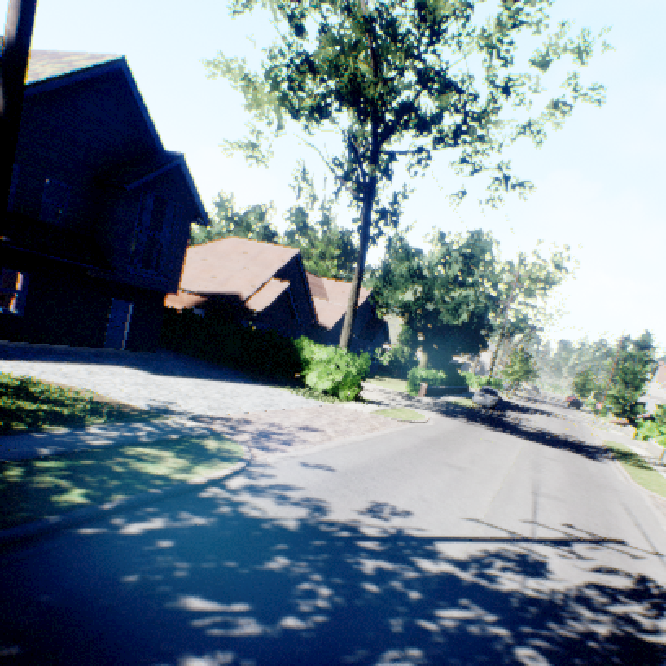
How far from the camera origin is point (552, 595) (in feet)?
24.1

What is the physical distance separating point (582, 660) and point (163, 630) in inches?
190

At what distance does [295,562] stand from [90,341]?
19.3 m

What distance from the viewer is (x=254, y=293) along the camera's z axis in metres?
32.8

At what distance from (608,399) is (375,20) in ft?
187

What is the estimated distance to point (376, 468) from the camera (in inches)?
507

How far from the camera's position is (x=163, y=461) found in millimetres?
9501

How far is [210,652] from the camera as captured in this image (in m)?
4.54

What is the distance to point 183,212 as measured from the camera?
82.3ft

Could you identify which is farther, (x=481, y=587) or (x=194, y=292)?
(x=194, y=292)

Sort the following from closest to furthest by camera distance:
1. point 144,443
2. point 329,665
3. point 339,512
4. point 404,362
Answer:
1. point 329,665
2. point 339,512
3. point 144,443
4. point 404,362

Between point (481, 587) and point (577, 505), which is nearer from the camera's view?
point (481, 587)

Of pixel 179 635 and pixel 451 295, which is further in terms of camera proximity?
pixel 451 295

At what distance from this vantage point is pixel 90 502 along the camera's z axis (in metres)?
7.07

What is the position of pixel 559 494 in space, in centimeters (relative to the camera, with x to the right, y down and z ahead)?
(675, 480, 1464)

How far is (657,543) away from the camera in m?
11.5

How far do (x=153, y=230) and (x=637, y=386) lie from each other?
59.0 meters

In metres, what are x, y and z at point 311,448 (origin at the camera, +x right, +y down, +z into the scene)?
(-0.54, 3.07, 13.43)

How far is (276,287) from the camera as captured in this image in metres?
33.4

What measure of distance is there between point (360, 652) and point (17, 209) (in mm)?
19797

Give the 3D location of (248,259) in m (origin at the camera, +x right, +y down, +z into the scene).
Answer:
(-5.52, -4.64, 35.88)

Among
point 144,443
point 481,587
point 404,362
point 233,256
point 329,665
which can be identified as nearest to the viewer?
point 329,665

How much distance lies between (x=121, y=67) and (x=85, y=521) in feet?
66.2
